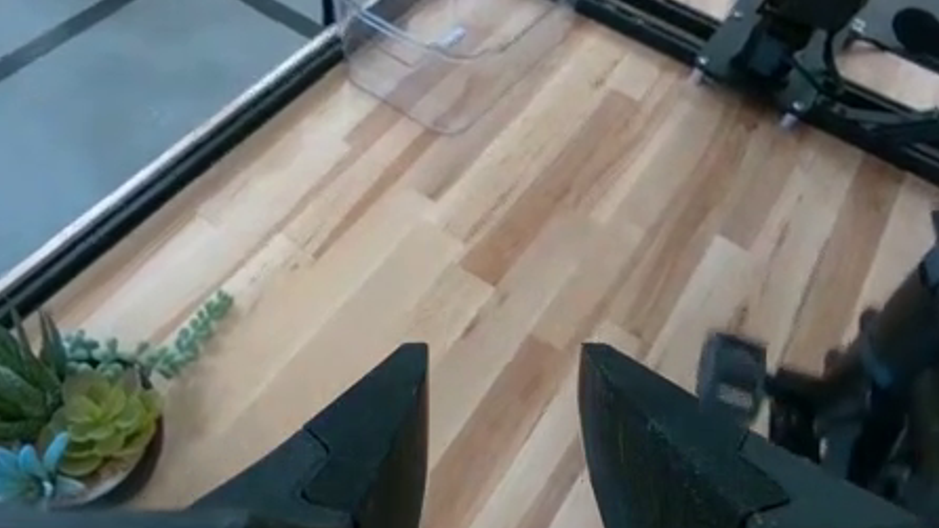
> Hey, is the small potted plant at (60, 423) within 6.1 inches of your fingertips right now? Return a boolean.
false
